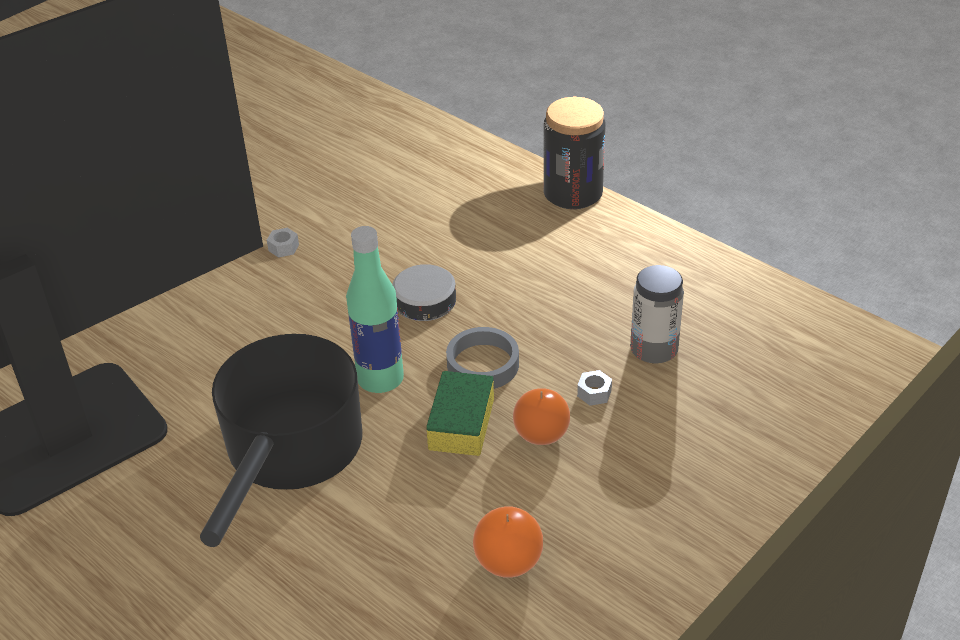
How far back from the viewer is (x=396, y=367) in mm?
1623

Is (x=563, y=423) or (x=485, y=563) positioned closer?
(x=485, y=563)

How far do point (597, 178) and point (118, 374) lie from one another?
72.5cm

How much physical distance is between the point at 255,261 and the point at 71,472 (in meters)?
0.434

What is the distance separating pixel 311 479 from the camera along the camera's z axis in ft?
4.978

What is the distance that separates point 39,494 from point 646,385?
0.743m

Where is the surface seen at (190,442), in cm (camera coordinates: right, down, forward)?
(-35.3, 14.9, 158.3)

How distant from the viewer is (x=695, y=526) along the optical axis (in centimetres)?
146.2

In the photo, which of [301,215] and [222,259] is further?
[301,215]

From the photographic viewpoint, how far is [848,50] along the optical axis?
337.1 cm

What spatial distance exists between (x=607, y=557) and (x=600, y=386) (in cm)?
26.4

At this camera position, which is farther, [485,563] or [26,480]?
[26,480]

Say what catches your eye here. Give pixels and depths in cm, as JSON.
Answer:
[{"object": "bottle", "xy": [373, 317], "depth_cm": 155.2}, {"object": "sponge", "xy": [460, 413], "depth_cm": 154.8}]

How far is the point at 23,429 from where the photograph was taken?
1594mm

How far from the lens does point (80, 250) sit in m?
1.462

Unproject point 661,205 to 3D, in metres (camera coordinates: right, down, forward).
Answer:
(0.406, -0.256, 2.901)

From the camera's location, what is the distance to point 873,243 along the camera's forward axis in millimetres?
2778

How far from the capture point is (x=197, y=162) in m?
1.499
